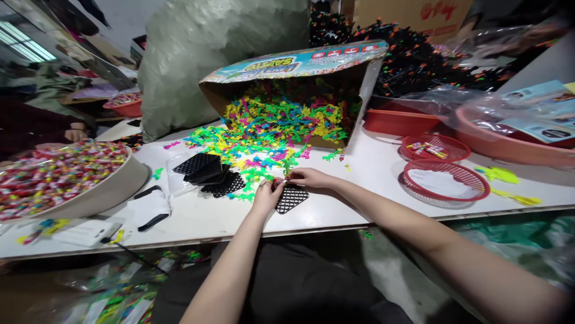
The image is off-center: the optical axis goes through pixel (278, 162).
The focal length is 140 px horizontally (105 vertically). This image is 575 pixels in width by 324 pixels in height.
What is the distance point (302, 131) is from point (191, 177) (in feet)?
1.39

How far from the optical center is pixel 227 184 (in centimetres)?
41.3

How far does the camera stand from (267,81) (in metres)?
0.54

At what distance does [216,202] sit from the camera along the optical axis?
394mm

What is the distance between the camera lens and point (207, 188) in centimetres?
40.5

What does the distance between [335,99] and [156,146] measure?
0.86 metres

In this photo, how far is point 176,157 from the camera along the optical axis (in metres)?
0.58

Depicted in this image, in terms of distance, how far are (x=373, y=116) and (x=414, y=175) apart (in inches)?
11.71

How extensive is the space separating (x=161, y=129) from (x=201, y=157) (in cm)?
51.3

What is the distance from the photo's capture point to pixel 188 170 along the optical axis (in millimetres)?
354

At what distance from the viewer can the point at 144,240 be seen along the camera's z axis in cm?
35.0

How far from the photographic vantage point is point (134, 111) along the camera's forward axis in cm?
105.4

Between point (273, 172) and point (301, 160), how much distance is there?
0.366ft

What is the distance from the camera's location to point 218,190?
39.4 centimetres

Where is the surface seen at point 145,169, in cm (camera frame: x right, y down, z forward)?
(-51.1, 3.6, 54.3)

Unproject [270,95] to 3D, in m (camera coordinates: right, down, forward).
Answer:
(-0.026, -0.328, 0.521)

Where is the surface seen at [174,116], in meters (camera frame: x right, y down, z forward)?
(-0.464, -0.274, 0.633)
